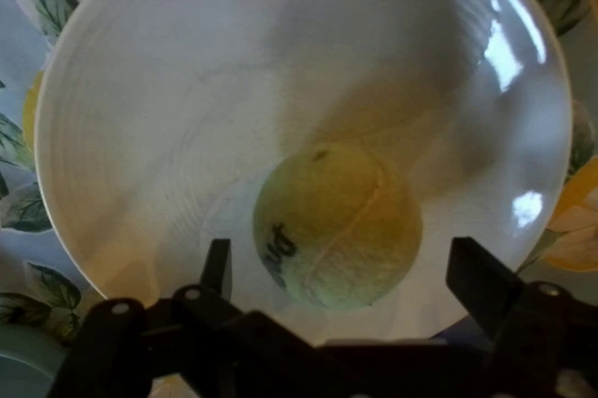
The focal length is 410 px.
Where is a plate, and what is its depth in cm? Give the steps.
Position in the image: (86, 143)
Edges: (37, 172), (566, 172)
Span in pixels = 566 - 37 = 529 px
Actual span ~ 21.1 cm
Distance from the camera = focal length * actual span / span in pixels = 410 * 21.1 / 529 = 16.4 cm
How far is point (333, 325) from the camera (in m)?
0.231
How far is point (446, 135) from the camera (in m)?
0.176
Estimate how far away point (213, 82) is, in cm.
16.6
